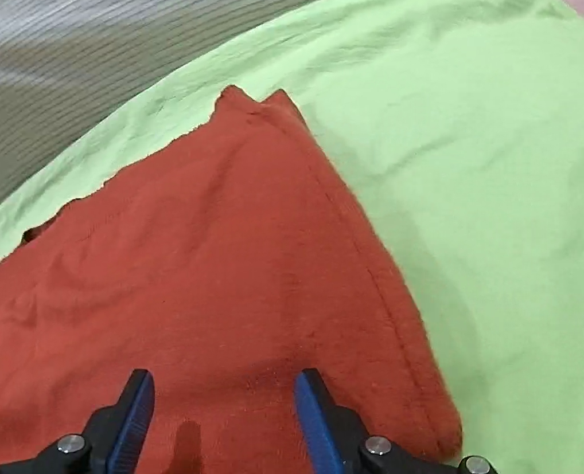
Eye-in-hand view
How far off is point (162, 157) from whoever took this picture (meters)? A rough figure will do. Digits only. 0.23
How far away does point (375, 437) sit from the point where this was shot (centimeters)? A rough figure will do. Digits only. 7
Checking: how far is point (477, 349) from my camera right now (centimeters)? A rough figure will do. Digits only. 10
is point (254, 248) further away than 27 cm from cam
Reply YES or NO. NO
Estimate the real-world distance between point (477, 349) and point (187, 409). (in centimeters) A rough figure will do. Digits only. 10
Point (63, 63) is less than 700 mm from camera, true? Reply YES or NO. YES
